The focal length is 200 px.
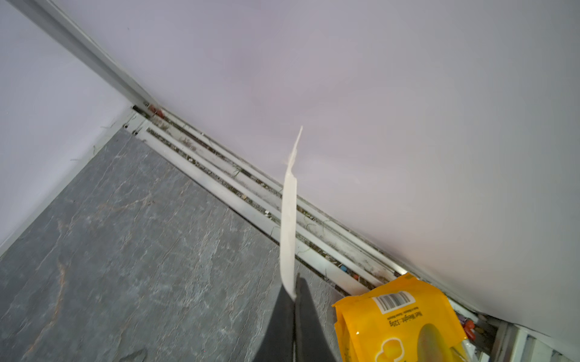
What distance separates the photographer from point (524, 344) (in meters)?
0.264

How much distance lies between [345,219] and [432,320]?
0.152 meters

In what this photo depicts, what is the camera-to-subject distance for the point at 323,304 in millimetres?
287

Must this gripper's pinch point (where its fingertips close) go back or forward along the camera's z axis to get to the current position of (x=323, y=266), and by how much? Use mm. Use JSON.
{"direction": "forward", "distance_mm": 222}

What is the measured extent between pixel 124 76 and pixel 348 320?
502 mm

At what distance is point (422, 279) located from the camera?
323mm

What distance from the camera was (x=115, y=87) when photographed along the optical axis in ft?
1.255

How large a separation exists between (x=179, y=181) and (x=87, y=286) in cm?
19.7

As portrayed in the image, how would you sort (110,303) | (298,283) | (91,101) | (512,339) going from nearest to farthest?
(298,283), (512,339), (110,303), (91,101)

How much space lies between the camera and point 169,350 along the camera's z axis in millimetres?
284

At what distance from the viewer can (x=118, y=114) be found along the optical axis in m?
0.415

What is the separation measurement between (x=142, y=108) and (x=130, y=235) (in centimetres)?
24.8

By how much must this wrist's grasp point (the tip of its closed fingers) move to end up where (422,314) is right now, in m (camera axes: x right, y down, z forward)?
(0.150, 0.101, 0.141)

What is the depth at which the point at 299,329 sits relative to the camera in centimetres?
6.5

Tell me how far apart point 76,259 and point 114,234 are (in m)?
0.066

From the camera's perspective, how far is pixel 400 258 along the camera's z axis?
32.2 cm

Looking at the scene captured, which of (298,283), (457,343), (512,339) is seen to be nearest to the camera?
(298,283)

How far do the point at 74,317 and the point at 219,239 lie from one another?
0.233m

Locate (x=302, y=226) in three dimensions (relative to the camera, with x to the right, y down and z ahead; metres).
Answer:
(0.016, 0.085, 0.354)

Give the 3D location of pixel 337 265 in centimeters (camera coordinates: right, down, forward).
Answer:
(7.1, 13.5, 32.2)

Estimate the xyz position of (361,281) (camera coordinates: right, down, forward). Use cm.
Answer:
(10.3, 15.4, 31.1)

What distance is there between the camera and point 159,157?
375mm

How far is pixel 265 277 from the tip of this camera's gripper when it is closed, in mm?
232

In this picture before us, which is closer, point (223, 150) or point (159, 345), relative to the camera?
point (159, 345)

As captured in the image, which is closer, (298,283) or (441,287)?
(298,283)

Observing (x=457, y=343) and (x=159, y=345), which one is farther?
(x=159, y=345)

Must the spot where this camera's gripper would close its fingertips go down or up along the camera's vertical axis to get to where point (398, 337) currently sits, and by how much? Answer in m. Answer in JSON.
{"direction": "down", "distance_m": 0.117}
